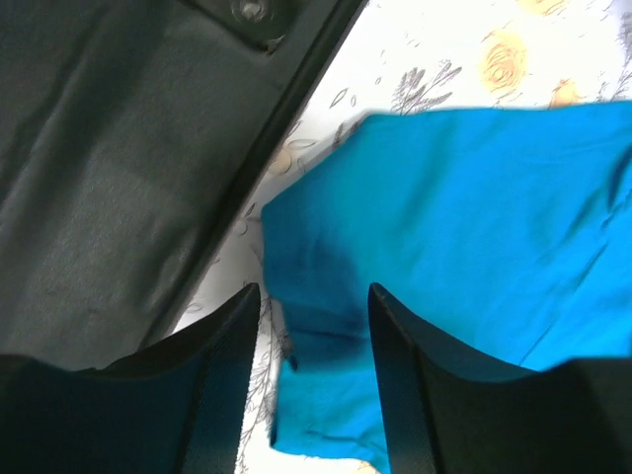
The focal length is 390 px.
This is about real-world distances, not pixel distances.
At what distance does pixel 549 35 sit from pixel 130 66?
16.7 centimetres

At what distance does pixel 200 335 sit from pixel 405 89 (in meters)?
0.119

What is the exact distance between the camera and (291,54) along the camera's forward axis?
13.9 centimetres

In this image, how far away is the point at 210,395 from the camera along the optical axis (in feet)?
0.269

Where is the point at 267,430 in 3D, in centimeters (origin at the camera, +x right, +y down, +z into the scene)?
(-2.1, 8.1, 16.6)

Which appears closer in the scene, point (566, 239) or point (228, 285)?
point (228, 285)

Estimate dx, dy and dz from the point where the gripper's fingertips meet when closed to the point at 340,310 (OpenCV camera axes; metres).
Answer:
(0.011, 0.009, 0.008)

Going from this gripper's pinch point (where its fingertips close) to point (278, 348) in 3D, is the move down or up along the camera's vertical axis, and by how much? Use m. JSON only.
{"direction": "down", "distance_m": 0.025}

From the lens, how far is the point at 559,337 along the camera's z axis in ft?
0.640

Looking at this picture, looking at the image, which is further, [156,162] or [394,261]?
[394,261]

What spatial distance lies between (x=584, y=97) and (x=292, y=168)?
0.454ft

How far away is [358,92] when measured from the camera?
147 millimetres

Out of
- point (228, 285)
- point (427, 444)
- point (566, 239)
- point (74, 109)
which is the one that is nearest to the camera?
point (427, 444)

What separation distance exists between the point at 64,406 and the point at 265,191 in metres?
0.112

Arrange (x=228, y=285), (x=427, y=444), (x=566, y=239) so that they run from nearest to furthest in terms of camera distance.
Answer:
1. (x=427, y=444)
2. (x=228, y=285)
3. (x=566, y=239)

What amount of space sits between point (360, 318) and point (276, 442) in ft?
0.213

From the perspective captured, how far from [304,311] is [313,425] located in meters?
0.053

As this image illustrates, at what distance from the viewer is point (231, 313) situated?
0.109 meters

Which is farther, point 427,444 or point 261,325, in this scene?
point 261,325

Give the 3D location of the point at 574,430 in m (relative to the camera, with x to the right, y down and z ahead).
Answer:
(0.023, 0.017, 0.035)

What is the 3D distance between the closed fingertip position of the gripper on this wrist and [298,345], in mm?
25

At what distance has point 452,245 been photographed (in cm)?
16.8

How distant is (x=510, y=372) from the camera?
0.211ft

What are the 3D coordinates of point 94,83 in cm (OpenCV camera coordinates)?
(-7.2, -5.1, 12.5)

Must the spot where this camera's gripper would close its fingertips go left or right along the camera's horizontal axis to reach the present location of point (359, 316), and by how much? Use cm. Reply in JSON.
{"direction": "right", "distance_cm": 1.9}

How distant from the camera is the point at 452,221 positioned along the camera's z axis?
0.166 metres

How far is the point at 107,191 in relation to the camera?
13.2 centimetres
